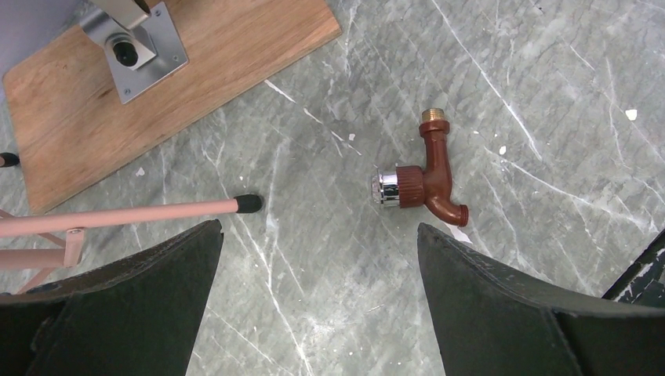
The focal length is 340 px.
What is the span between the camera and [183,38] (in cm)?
40.5

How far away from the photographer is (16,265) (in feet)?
1.02

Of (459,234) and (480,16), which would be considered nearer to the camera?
(459,234)

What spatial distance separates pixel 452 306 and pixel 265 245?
0.27 meters

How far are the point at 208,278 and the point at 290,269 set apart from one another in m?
0.21

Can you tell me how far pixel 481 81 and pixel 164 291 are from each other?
325 mm

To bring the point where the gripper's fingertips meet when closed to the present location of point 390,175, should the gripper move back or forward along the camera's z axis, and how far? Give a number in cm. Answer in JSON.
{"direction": "forward", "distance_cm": 14.8}

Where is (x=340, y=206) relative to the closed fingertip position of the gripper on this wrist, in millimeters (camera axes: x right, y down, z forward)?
(15, -1, 189)

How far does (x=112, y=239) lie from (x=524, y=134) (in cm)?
46.0

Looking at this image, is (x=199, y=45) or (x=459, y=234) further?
(x=199, y=45)

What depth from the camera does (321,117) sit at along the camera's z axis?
1.176 feet

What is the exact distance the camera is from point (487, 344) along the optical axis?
83mm

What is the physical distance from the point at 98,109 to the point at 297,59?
0.26 m

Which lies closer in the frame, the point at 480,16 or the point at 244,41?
the point at 480,16

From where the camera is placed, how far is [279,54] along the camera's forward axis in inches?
14.54

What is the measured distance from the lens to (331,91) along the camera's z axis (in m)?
0.36

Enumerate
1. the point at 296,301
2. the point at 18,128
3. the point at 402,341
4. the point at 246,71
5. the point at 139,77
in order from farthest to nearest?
the point at 18,128
the point at 139,77
the point at 246,71
the point at 296,301
the point at 402,341

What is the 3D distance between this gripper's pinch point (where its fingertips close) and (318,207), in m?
0.19

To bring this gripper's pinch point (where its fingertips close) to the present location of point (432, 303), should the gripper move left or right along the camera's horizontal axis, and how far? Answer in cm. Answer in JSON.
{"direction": "right", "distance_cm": 4.4}

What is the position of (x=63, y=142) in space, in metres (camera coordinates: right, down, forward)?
(-0.342, -0.061, 0.426)

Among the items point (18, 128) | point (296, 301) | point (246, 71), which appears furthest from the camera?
point (18, 128)

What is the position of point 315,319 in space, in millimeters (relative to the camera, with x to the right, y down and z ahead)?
(-15, 125, 327)

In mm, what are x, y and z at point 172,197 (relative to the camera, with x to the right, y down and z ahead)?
(-184, 8, 389)

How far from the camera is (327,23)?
361 mm

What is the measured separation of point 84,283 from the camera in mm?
81

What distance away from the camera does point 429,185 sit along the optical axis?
295 mm

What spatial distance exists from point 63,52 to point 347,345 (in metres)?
0.52
